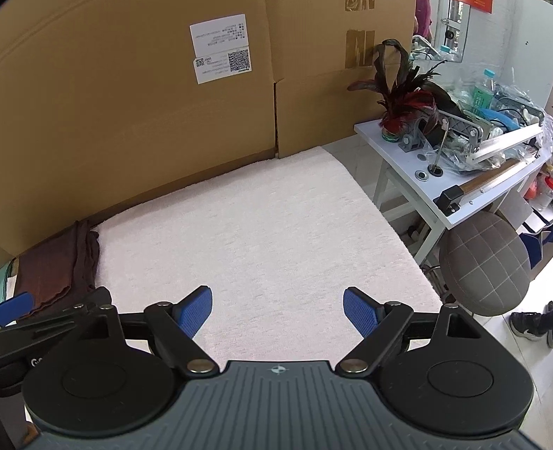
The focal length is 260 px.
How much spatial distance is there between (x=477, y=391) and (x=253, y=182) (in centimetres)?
42.3

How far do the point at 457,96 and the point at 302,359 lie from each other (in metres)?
0.701

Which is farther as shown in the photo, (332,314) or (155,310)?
(332,314)

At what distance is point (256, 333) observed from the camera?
28.5cm

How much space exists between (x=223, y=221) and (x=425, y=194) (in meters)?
0.328

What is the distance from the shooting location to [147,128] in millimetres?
329

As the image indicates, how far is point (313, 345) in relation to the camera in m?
0.271

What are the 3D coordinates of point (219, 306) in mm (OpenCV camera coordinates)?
(-71, 101, 310)

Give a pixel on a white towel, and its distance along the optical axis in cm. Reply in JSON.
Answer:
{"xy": [256, 229], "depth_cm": 37.7}

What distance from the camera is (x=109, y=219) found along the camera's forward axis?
41.9cm

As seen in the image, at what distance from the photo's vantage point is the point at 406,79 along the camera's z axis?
0.368m

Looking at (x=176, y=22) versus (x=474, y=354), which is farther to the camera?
(x=176, y=22)

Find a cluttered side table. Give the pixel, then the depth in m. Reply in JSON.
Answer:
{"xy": [410, 155], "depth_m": 0.435}

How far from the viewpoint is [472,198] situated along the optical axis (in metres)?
0.355

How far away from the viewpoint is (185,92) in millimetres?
311

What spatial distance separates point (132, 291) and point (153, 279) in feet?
0.127

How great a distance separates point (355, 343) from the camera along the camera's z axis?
267mm

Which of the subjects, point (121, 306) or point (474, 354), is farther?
point (121, 306)

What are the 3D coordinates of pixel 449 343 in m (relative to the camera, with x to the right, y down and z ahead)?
(0.051, 0.035, 0.059)
